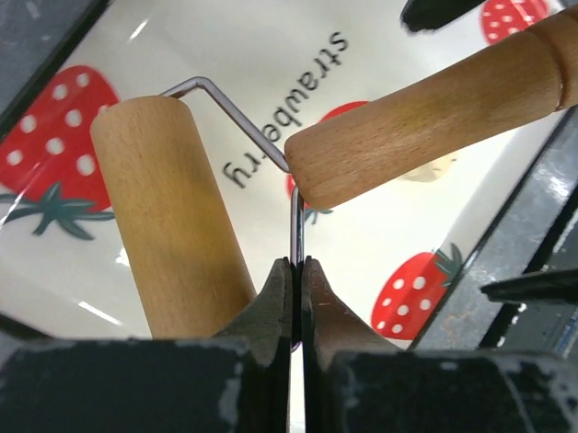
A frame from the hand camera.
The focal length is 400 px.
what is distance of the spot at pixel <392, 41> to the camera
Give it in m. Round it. 0.24 meters.
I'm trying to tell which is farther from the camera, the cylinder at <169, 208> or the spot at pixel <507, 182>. It's the spot at pixel <507, 182>.
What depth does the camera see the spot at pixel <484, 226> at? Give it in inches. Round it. It's 11 inches away.
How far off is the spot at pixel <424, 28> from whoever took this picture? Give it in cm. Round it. That's 13 centimeters.
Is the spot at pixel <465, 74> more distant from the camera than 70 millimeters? yes
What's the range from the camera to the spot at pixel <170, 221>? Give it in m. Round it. 0.14 meters or so.
